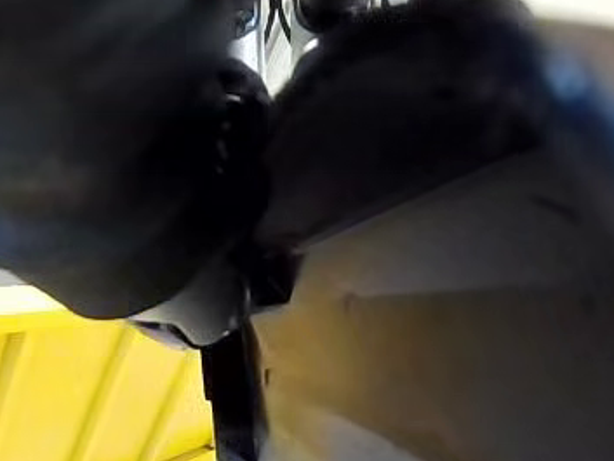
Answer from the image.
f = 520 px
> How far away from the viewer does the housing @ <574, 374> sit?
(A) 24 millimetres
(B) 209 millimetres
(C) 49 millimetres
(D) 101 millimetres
C
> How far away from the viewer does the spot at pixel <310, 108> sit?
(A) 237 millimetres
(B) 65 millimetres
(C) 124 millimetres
B
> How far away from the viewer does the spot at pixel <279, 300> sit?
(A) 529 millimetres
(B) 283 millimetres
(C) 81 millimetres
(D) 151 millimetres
C
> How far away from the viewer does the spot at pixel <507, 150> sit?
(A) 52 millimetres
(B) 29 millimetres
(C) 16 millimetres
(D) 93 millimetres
A
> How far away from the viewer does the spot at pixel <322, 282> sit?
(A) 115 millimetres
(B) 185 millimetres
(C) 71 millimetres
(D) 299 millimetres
C
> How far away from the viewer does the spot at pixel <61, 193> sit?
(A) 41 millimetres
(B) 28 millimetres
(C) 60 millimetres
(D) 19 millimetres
C
